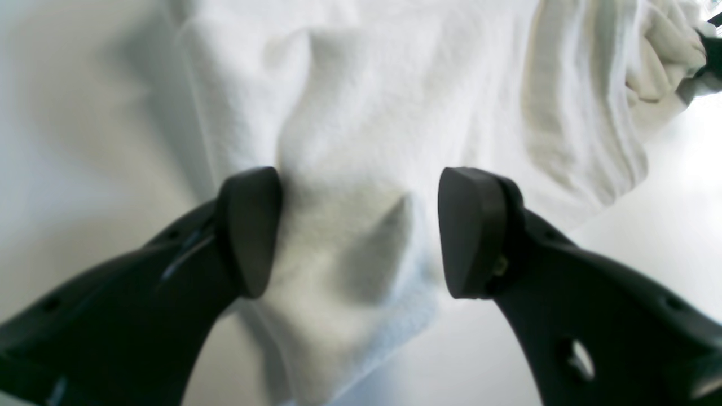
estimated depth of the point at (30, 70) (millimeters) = 99
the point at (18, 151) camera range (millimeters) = 94
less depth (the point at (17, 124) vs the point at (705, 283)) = point at (17, 124)
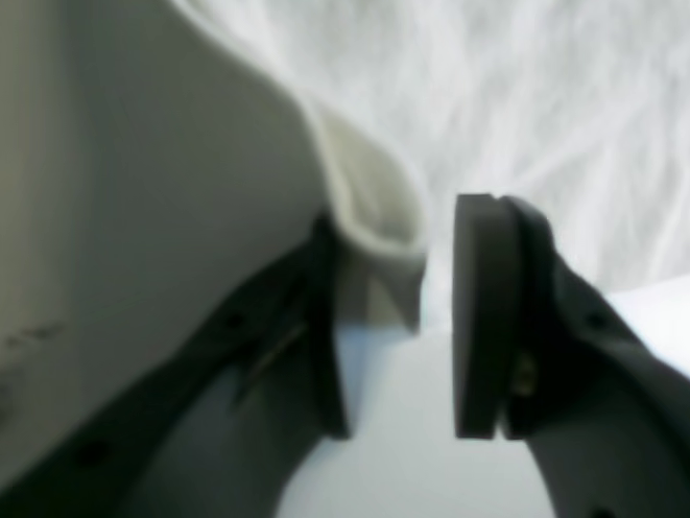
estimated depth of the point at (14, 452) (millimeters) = 92
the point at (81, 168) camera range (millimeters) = 96
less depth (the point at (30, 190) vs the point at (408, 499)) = point at (30, 190)
